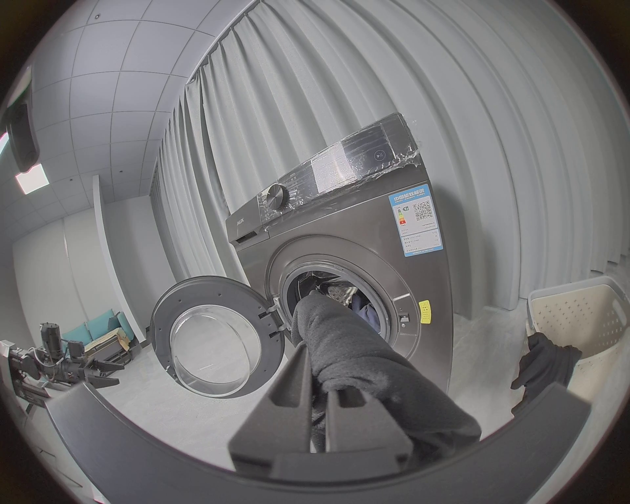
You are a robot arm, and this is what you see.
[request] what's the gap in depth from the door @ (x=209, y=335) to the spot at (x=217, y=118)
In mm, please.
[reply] 691
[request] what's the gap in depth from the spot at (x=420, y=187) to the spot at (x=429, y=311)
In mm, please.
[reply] 48
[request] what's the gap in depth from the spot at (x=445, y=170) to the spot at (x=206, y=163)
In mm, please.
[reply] 652
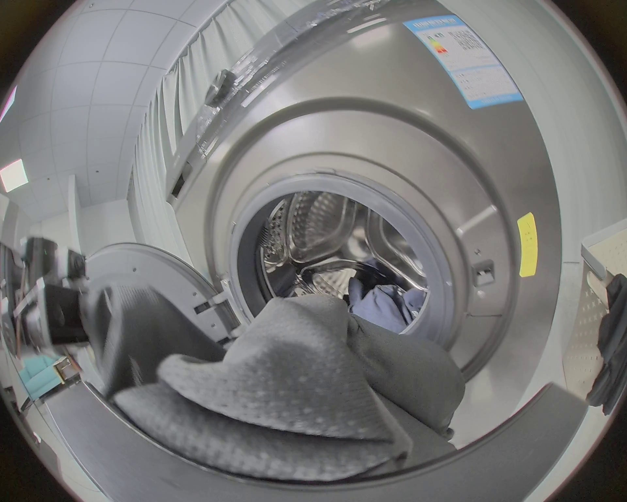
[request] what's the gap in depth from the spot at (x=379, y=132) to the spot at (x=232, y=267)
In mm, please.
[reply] 146
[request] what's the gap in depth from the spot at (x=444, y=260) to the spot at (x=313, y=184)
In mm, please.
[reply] 36
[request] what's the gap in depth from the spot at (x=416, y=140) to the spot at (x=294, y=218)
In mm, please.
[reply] 442
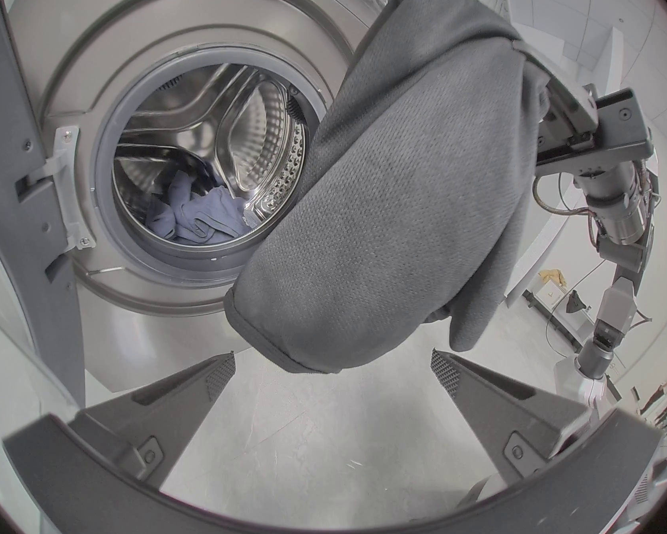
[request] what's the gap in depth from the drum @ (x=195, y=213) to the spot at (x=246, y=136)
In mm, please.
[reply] 85
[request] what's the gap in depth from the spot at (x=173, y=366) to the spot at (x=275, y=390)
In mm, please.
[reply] 127
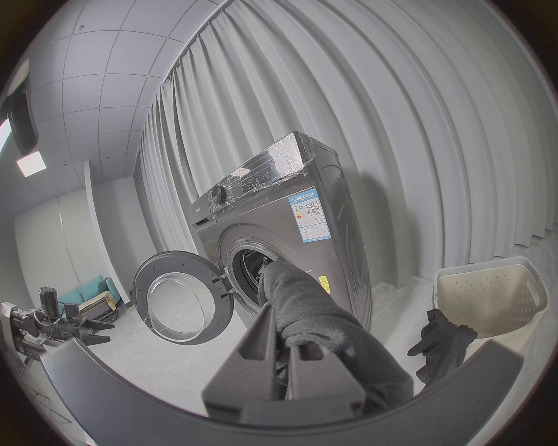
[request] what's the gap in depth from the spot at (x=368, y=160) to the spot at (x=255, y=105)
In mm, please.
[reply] 236
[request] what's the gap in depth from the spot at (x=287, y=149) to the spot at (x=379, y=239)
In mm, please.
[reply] 477
